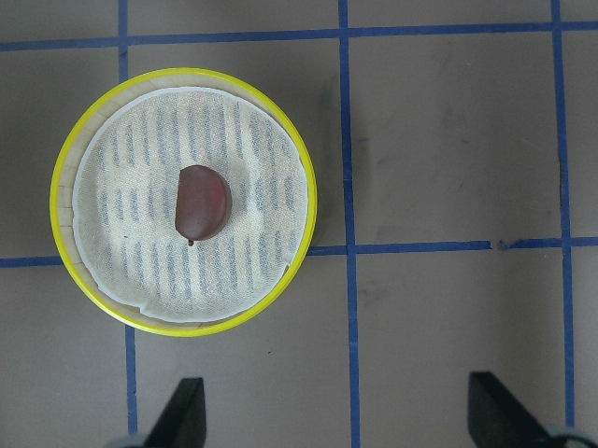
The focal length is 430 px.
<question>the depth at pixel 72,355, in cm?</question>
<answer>47.2 cm</answer>
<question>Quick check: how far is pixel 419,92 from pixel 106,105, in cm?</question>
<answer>31.6 cm</answer>
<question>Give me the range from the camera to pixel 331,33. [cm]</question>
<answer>47.3 cm</answer>
